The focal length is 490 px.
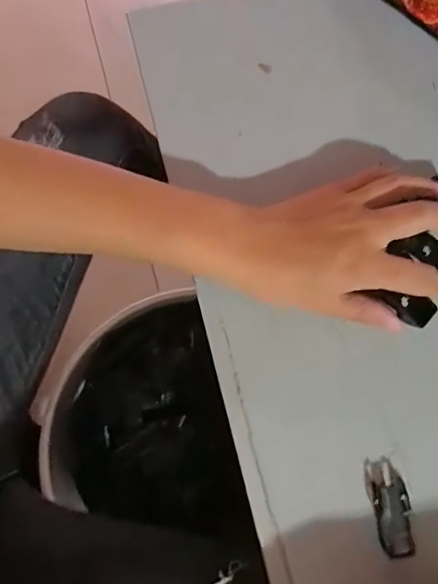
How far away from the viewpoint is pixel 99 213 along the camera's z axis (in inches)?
11.13

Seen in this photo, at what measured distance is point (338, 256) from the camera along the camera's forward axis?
286 mm

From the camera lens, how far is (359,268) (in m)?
0.28

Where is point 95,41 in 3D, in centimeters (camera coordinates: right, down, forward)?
(-28.7, -58.6, 110.7)

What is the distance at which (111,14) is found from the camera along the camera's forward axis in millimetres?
1090

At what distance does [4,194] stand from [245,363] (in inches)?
6.84

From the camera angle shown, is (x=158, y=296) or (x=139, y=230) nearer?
(x=139, y=230)

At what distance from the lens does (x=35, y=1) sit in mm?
1121

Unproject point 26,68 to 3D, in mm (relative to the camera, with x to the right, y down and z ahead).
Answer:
(-450, -526, 1139)

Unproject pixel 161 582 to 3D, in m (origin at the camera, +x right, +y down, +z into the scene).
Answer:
(-0.041, 0.223, 0.434)

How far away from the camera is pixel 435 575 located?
0.30 meters

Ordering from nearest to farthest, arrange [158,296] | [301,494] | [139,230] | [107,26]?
[139,230]
[301,494]
[158,296]
[107,26]

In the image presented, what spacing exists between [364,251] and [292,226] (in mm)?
46

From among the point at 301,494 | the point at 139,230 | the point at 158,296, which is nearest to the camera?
the point at 139,230

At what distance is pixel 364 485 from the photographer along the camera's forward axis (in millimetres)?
314

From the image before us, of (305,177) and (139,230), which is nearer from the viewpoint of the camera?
(139,230)

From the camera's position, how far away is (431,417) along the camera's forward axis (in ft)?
1.05

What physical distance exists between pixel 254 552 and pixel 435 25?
45.0 cm

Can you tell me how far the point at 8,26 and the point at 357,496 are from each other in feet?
4.05

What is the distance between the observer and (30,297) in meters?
0.50

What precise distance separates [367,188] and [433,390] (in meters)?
0.14

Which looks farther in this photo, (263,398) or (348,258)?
(263,398)

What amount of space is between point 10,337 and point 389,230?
375 millimetres
